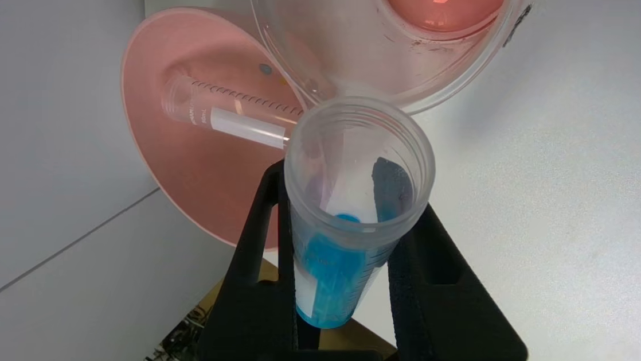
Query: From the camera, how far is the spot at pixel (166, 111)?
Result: About 24.2 centimetres
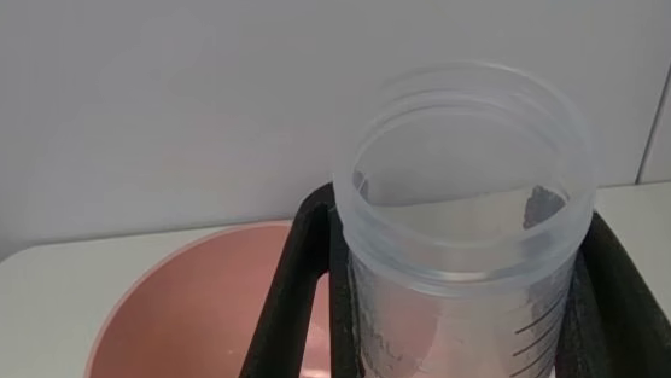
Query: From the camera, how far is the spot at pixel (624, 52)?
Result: About 39.0 centimetres
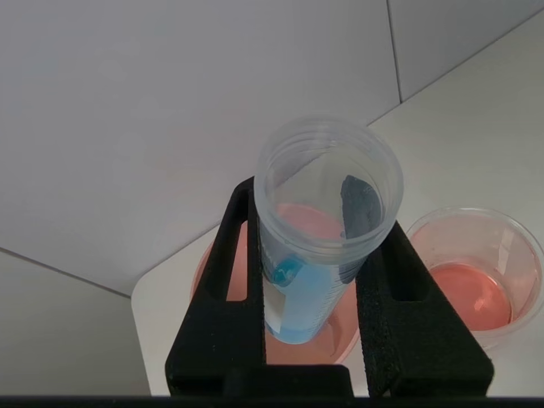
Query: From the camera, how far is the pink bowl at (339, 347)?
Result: About 29.2 centimetres
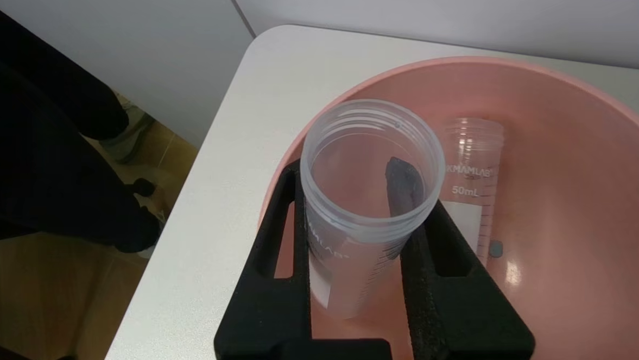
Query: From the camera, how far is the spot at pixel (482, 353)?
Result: About 6.3 centimetres
